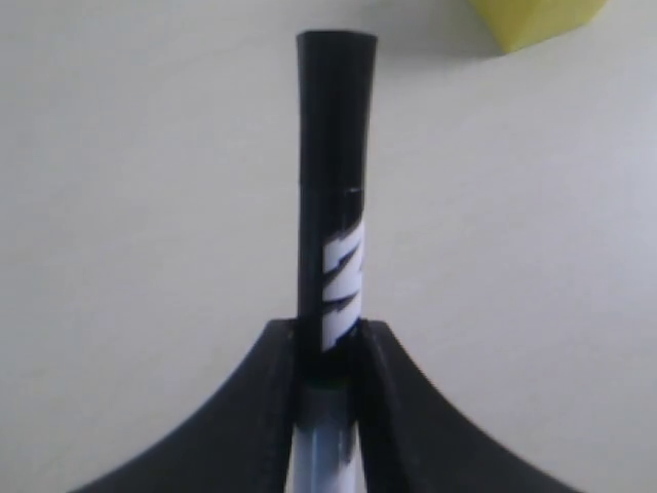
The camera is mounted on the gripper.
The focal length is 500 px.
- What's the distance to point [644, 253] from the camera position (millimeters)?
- around 246 millimeters
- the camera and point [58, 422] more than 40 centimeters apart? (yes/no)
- no
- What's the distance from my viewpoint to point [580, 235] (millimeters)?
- around 246 millimeters
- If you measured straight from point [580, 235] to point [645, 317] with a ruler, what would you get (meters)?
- around 0.046 meters
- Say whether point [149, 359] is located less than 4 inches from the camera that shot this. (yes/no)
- no
